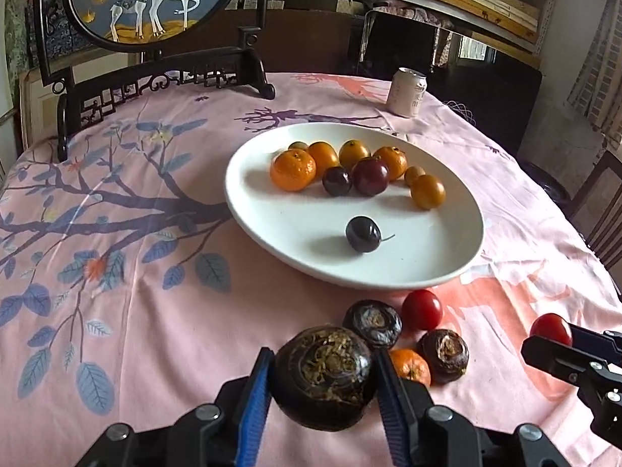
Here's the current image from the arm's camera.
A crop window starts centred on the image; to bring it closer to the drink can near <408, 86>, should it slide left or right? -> right
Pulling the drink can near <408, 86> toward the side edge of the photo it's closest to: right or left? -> right
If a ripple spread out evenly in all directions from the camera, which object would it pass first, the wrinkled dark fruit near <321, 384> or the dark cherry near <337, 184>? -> the wrinkled dark fruit
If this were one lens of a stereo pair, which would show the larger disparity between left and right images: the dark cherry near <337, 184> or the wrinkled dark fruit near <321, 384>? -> the wrinkled dark fruit
